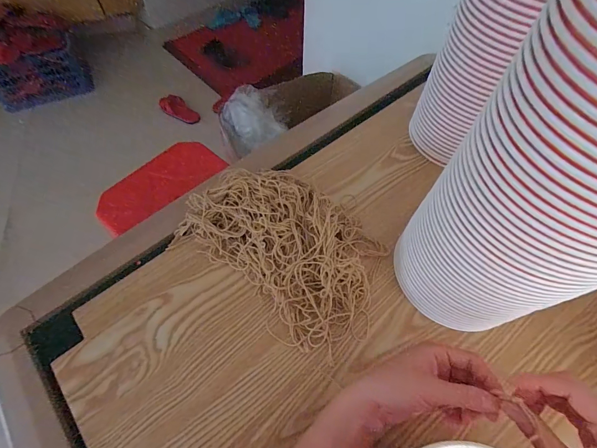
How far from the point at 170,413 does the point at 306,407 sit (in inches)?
5.86

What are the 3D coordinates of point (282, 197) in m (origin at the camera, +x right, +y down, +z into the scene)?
(-0.020, -0.034, 0.417)

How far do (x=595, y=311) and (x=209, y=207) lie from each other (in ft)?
1.673

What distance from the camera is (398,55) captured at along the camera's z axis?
2.967ft

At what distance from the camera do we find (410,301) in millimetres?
405

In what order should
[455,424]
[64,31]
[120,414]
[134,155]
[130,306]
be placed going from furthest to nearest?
1. [134,155]
2. [64,31]
3. [130,306]
4. [120,414]
5. [455,424]

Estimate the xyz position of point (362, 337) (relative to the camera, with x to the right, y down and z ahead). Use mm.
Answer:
(78, 137, 383)

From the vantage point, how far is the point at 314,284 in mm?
400

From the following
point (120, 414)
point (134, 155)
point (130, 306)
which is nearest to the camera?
point (120, 414)

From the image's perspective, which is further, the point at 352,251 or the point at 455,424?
the point at 352,251

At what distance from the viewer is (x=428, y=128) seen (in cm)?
51.4

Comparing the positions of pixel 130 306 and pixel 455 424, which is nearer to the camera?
pixel 455 424

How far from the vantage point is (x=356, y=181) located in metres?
0.497

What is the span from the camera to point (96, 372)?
0.361 metres

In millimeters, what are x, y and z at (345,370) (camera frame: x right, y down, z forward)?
(54, 169, 367)

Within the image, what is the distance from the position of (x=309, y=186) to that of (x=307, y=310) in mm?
165

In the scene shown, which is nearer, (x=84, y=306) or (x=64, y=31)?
(x=84, y=306)

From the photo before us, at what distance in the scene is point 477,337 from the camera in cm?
38.5

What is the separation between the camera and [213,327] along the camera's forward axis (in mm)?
390

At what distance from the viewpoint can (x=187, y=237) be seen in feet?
1.444

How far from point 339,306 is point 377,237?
0.380 ft

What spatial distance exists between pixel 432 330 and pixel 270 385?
0.205m

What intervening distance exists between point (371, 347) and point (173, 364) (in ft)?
0.762
